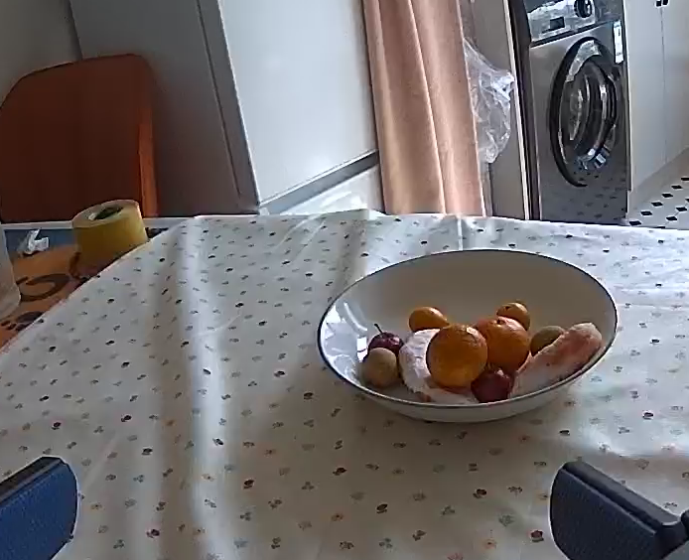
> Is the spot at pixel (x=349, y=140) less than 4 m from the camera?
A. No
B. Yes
B. Yes
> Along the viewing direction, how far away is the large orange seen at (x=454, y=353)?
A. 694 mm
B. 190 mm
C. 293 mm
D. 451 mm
D. 451 mm
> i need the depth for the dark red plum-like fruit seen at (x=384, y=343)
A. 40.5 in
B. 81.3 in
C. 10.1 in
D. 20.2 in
D. 20.2 in
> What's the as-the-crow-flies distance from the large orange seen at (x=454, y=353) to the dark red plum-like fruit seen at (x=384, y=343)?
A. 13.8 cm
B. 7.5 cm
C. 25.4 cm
B. 7.5 cm
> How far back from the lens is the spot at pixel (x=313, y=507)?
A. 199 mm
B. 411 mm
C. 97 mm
B. 411 mm
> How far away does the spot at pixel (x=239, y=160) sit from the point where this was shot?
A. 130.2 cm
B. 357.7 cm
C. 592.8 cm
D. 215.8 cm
A. 130.2 cm
